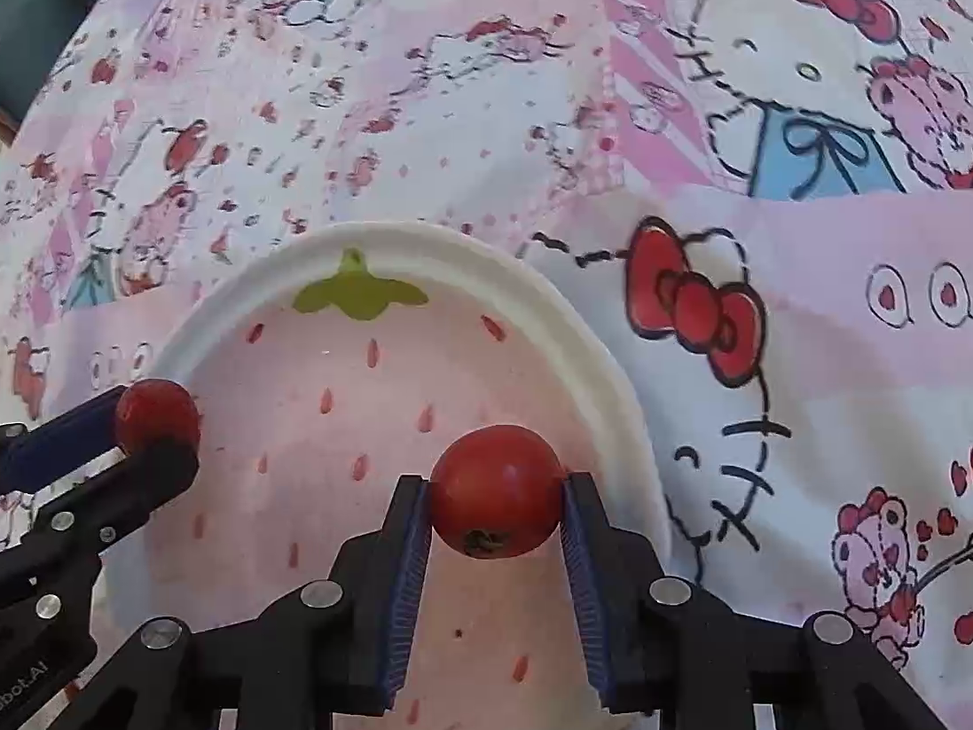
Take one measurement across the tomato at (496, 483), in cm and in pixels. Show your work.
Actual span ≈ 2.9 cm
Edge pixels: (496, 426), (496, 557)
Span in the image = 557 − 426 = 131 px
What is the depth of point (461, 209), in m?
0.171
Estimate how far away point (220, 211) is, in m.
0.213
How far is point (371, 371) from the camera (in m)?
0.179
